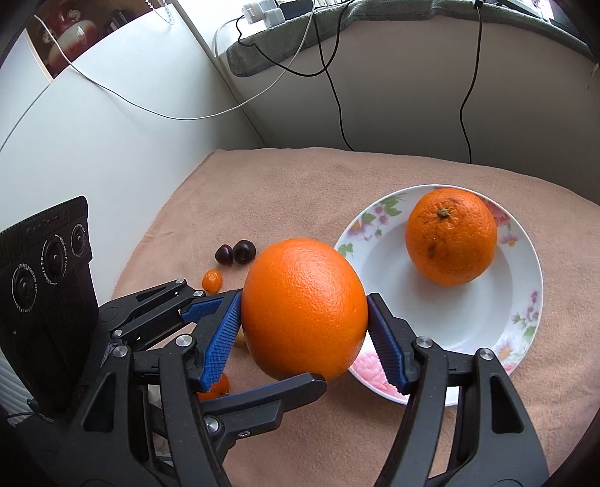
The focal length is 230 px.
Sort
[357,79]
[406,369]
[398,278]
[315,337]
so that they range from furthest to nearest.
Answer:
[357,79], [398,278], [315,337], [406,369]

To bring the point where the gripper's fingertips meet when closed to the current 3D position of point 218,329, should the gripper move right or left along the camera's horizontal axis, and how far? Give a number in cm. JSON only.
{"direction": "left", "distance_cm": 3.4}

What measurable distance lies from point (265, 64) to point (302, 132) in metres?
0.181

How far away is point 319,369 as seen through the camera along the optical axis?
0.087 m

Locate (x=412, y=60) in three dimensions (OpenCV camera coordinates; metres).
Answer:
(0.164, -0.261, 0.237)

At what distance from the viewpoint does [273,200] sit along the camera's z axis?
11.68 inches

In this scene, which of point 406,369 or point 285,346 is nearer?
point 406,369

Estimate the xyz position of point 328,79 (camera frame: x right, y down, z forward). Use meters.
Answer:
(0.048, -0.278, 0.339)

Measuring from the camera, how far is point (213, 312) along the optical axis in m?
0.132

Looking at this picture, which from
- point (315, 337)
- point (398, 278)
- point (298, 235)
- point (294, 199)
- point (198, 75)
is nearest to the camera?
point (315, 337)

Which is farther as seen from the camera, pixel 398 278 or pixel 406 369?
pixel 398 278

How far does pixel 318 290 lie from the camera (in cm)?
9.3

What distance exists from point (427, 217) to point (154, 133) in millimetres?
472

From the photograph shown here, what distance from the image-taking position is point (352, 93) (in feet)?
1.116

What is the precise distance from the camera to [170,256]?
328 millimetres

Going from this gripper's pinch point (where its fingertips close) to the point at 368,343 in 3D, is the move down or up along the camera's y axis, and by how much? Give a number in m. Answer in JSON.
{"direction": "down", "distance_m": 0.040}

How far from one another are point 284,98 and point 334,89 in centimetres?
12.4

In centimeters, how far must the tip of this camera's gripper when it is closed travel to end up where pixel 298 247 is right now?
3.8

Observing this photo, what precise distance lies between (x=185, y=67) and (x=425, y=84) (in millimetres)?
472

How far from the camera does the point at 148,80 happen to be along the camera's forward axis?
300 mm

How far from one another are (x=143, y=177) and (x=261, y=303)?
42.0 centimetres

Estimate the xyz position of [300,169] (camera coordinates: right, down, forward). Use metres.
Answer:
(-0.001, -0.093, 0.310)

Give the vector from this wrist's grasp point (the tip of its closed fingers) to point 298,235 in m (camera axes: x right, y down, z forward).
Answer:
(-0.004, -0.037, 0.122)

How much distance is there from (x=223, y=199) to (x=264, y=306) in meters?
0.291

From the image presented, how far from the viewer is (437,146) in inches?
13.38

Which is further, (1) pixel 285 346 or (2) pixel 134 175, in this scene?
(2) pixel 134 175

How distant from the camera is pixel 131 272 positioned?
355mm
